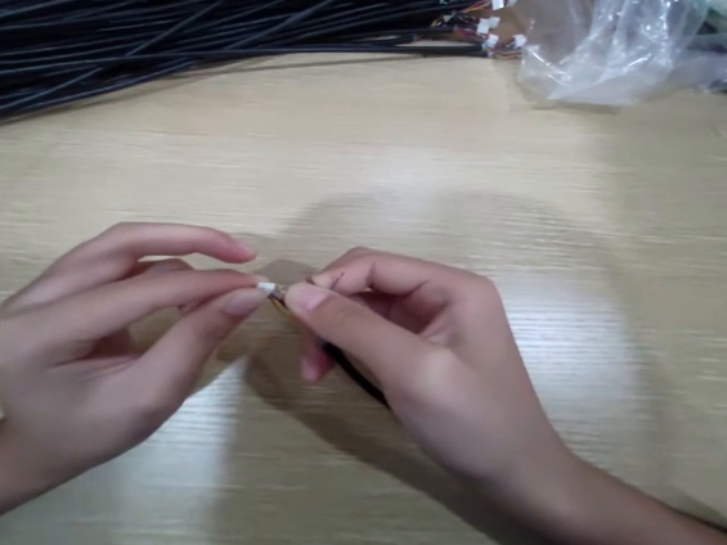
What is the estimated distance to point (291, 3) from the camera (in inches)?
8.97

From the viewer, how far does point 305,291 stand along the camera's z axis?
0.492ft

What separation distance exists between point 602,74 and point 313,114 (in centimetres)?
18.8

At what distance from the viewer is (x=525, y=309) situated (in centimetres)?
25.2

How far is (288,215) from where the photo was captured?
0.243 metres

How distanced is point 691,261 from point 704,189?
0.074 metres

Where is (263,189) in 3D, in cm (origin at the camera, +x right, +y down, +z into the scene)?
(-6.3, -6.9, 24.2)

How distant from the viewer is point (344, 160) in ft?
0.829

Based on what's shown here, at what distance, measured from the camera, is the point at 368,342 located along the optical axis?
5.20 inches

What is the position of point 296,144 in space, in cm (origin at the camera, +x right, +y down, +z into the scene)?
(-4.4, -11.2, 25.0)

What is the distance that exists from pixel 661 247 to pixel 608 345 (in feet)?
0.302

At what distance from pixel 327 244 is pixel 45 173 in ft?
0.608

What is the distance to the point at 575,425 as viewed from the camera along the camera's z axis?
0.245 m

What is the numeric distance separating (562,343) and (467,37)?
293mm

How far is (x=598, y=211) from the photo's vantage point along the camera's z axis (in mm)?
274

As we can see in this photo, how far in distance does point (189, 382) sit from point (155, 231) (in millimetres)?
68

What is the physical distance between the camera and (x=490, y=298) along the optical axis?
15.2 centimetres

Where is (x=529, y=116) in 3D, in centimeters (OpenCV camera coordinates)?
(12.1, -15.2, 28.5)
